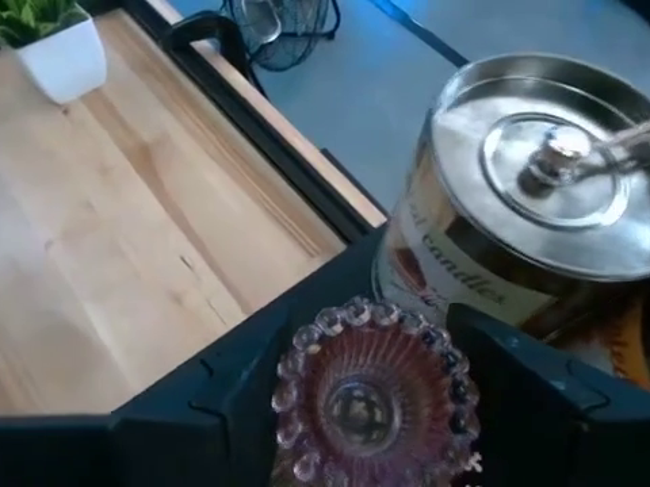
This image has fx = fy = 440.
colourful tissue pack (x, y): not in frame
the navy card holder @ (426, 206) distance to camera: can't see any navy card holder
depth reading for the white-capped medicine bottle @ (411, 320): not in the image
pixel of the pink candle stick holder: (371, 394)
